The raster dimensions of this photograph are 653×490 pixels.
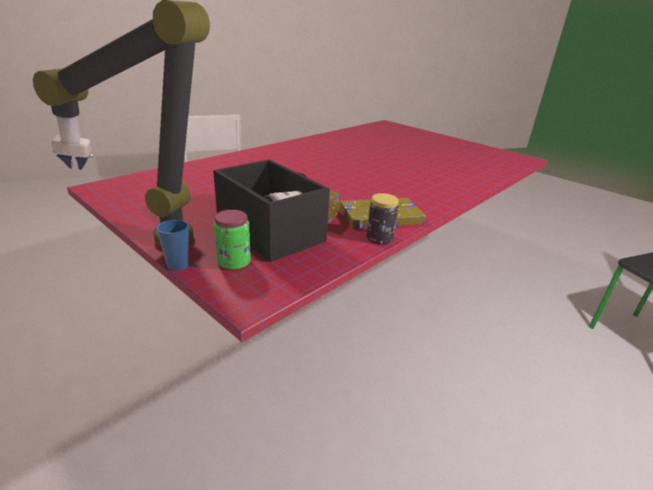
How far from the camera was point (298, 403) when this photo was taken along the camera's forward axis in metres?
1.833

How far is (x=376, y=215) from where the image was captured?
1.184 metres

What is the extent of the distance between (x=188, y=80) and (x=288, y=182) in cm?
42.6

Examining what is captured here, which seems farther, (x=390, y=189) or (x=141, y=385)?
(x=141, y=385)

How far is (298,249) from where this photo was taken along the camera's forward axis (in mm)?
1159

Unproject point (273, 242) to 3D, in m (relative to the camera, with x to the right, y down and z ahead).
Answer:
(-0.141, -0.008, 1.084)

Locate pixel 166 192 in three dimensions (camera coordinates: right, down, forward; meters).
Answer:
(-0.417, -0.138, 1.071)

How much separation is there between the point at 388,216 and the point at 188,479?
121.4cm

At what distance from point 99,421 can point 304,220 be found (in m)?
1.318

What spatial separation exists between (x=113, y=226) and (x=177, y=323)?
1.124 m

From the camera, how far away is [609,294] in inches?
89.60

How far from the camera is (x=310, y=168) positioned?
178.2 centimetres

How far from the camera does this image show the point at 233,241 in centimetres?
102.0

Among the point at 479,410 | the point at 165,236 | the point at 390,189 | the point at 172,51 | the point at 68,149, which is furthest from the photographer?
the point at 479,410

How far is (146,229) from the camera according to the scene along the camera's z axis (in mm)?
1231

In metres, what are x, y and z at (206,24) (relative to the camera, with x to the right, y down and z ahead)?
(-0.263, -0.482, 0.894)

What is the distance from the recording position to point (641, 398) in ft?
6.445

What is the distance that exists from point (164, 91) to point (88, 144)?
1.204ft

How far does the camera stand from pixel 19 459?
1.541 meters

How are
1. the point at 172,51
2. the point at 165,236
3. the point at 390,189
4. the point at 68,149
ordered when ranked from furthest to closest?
the point at 390,189 → the point at 68,149 → the point at 165,236 → the point at 172,51

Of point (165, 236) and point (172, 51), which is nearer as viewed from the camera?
point (172, 51)

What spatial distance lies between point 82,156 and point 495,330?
85.14 inches

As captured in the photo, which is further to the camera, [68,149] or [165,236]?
[68,149]
